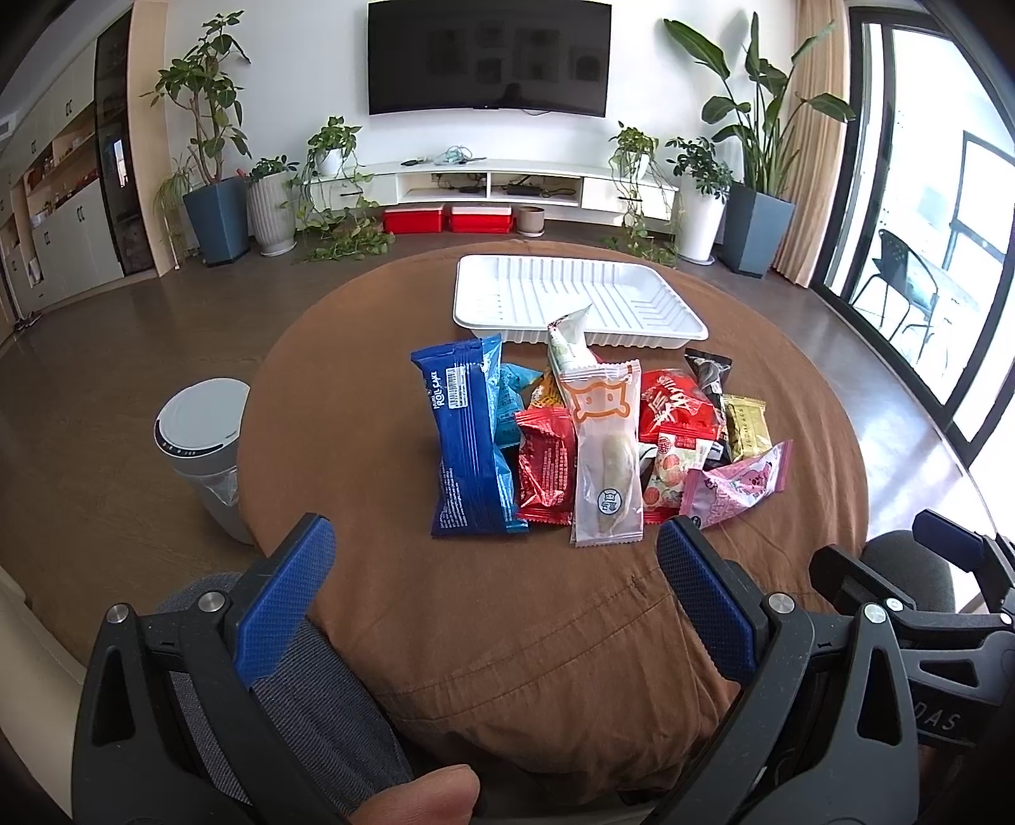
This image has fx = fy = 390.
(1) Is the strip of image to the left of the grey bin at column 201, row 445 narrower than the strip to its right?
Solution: yes
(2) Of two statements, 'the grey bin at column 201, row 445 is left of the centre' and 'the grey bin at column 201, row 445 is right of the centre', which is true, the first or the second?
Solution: the first
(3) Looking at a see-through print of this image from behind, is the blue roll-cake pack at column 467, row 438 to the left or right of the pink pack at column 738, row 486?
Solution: right
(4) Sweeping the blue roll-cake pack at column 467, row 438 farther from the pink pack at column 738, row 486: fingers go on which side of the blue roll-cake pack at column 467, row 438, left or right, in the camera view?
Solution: right
